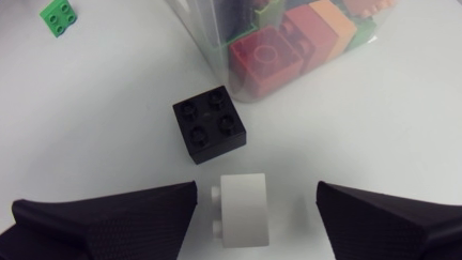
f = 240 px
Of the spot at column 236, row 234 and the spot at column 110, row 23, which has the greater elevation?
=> The spot at column 236, row 234.
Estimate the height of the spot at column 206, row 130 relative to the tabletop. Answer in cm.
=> ~2.2 cm.
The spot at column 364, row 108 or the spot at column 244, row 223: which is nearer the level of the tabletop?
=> The spot at column 364, row 108.
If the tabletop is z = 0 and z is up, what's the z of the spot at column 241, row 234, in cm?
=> ~3.1 cm.
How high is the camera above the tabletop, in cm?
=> ~13.3 cm.
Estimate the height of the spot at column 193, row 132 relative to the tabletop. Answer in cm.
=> ~1.8 cm.
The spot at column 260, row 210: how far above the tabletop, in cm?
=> ~3.1 cm.
